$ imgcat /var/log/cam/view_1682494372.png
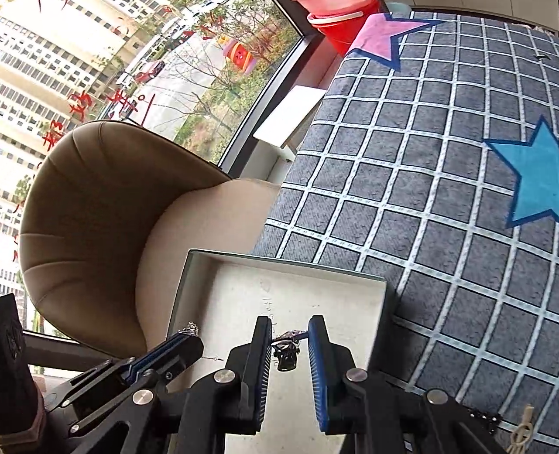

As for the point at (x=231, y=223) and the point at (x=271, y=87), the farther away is the point at (x=271, y=87).
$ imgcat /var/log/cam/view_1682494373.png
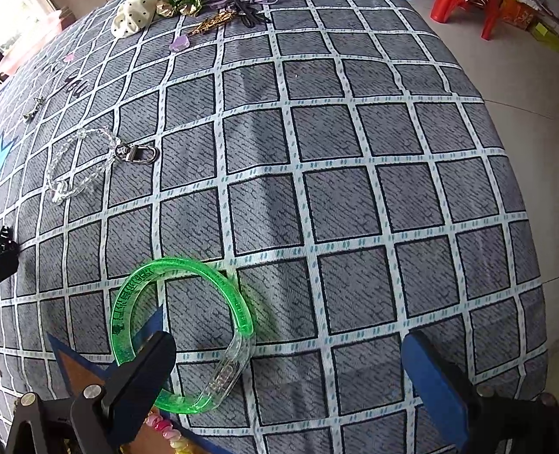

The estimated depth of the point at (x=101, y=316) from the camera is 5.0 inches.
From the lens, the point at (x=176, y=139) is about 5.8 inches away.
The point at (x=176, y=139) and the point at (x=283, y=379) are 5.7 inches apart.
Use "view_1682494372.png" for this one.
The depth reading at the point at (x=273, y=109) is 41.9 inches.
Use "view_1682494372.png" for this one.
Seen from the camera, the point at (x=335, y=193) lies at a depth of 9.9 inches.
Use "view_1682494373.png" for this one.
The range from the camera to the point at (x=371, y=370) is 4.3 inches.
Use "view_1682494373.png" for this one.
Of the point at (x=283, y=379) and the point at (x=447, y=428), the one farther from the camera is the point at (x=283, y=379).
